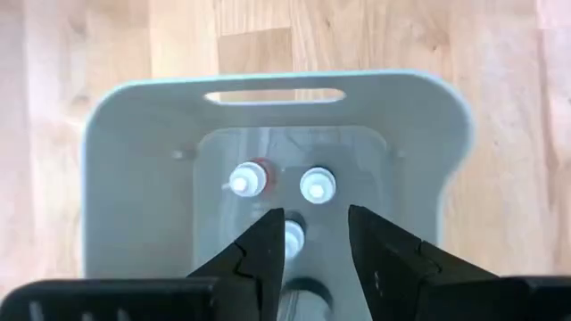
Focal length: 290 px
Of the two, the point at <320, 294> and the point at <373, 97>, which one is farther back?
A) the point at <373, 97>
B) the point at <320, 294>
B
Of the two, the point at <336, 219> and the point at <403, 232>, which one is farther back?
A) the point at <403, 232>
B) the point at <336, 219>
B
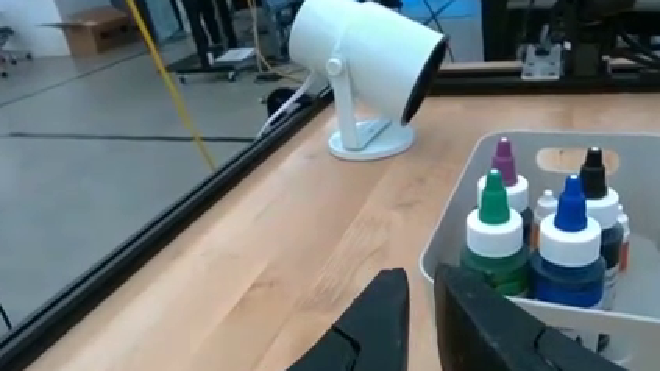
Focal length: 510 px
Of the two, the point at <225, 296> and the point at <111, 63>, which one is farther back?
A) the point at <225, 296>
B) the point at <111, 63>
B
Of the two, the point at <601, 169> and the point at <95, 284>, which one is farther back?
A) the point at <601, 169>
B) the point at <95, 284>
B
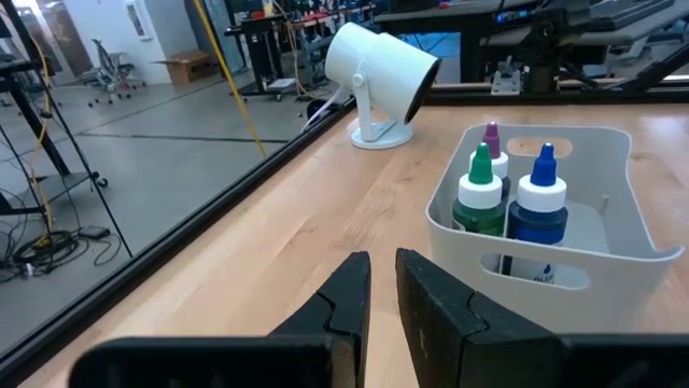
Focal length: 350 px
Of the two, the point at <123, 71> and the point at <365, 65>, which one is farther back?
A) the point at <365, 65>
B) the point at <123, 71>
B
Of the two, the point at <4, 222> and the point at <259, 197>, which one is farther back?
A) the point at <259, 197>
B) the point at <4, 222>
B
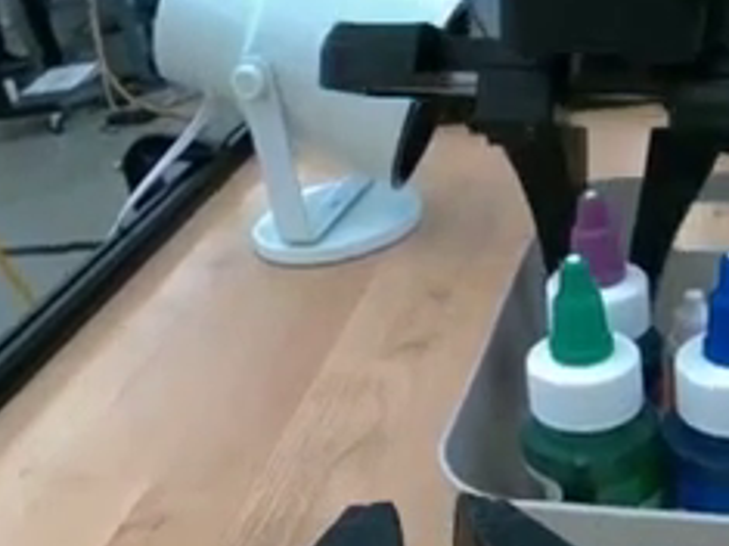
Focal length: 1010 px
Of the two, the point at <302, 460> and the point at <556, 398>, which one is farther back?
A) the point at <556, 398>
B) the point at <302, 460>
B
Of the two, the point at <668, 215> and the point at <345, 255>, which one is farther back?
A) the point at <345, 255>
B) the point at <668, 215>
A
